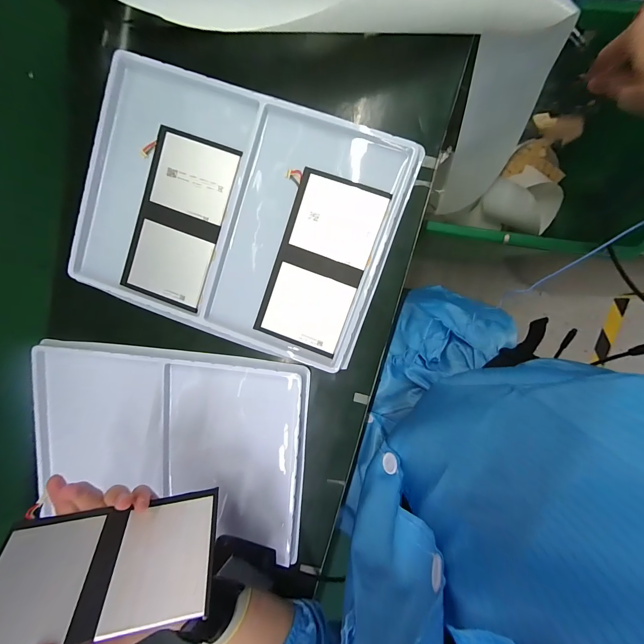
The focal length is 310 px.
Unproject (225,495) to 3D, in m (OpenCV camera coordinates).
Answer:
(-0.113, 0.203, 0.360)

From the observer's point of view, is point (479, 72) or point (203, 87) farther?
point (479, 72)

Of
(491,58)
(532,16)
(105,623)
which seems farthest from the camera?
(491,58)

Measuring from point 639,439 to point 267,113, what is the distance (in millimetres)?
370

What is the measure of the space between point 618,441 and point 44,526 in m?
0.428

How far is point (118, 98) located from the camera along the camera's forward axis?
1.025 ft

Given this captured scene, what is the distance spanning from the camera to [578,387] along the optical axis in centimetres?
19.2

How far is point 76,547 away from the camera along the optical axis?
0.254 m

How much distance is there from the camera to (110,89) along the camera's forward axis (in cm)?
30.8

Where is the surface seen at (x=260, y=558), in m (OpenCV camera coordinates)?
(-0.061, 0.235, 0.304)

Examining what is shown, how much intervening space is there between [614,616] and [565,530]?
0.140 feet

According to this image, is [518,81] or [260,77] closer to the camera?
[260,77]

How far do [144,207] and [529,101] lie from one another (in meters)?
0.492

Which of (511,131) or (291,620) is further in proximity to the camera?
(511,131)

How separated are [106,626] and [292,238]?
0.344m

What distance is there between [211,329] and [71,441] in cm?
24.3

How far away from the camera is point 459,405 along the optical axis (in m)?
0.265

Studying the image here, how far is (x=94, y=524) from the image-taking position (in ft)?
0.879

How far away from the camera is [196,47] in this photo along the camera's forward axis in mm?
315

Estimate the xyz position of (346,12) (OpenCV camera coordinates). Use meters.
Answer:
(0.020, -0.250, 0.247)

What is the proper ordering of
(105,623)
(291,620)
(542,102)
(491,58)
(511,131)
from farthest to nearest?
(542,102) → (511,131) → (491,58) → (291,620) → (105,623)

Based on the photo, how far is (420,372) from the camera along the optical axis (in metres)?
0.383

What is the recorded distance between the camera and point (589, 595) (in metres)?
0.139
